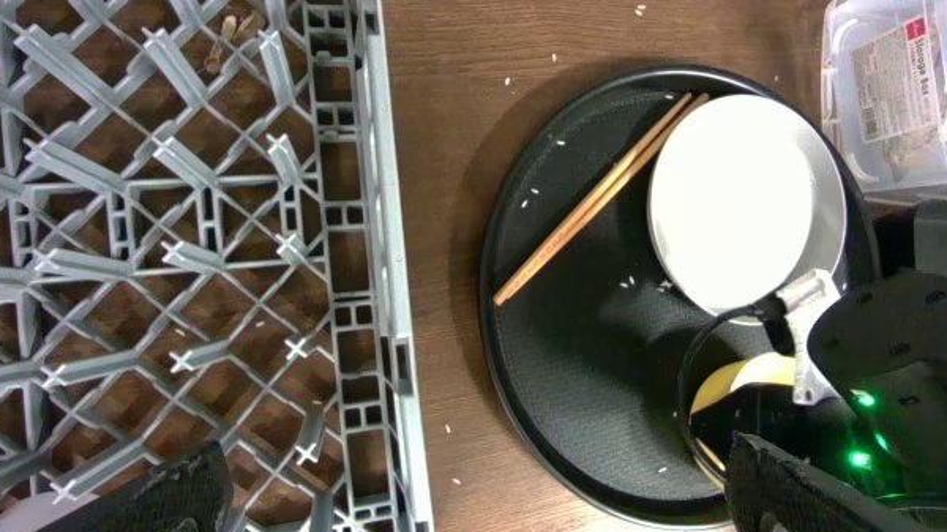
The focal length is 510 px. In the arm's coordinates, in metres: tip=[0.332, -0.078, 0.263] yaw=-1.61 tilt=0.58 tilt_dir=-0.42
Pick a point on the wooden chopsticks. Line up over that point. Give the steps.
Wooden chopsticks: at (592, 196)
Going straight down, the gripper lands at: (400, 374)
Error right in the image ≈ 0.151 m
Error up in the image ≈ 0.126 m
Image right, in the arm's axes = (cos(yaw), sin(yaw)) = (cos(-1.61), sin(-1.61)) = (-0.039, -0.999)
Image up, in the arm's axes = (-sin(yaw), cos(yaw)) = (0.999, -0.039)
Move = error right × image right + error up × image up = 0.151 × (-0.039, -0.999) + 0.126 × (0.999, -0.039) = (0.120, -0.156) m
New position = tip + move = (0.332, -0.078) + (0.120, -0.156) = (0.452, -0.234) m
Distance to move = √(0.120² + (-0.156)²) = 0.197 m
Lined up before moving (within 0.02 m)? 0.197 ≥ 0.02, so no
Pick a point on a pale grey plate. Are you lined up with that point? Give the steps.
Pale grey plate: at (745, 196)
Going straight down, the gripper lands at: (400, 374)
Error right in the image ≈ 0.296 m
Error up in the image ≈ 0.137 m
Image right, in the arm's axes = (cos(yaw), sin(yaw)) = (cos(-1.61), sin(-1.61)) = (-0.039, -0.999)
Image up, in the arm's axes = (-sin(yaw), cos(yaw)) = (0.999, -0.039)
Move = error right × image right + error up × image up = 0.296 × (-0.039, -0.999) + 0.137 × (0.999, -0.039) = (0.125, -0.301) m
New position = tip + move = (0.332, -0.078) + (0.125, -0.301) = (0.457, -0.379) m
Distance to move = √(0.125² + (-0.301)²) = 0.326 m
Lined up (within 0.02 m)? 0.326 ≥ 0.02, so no
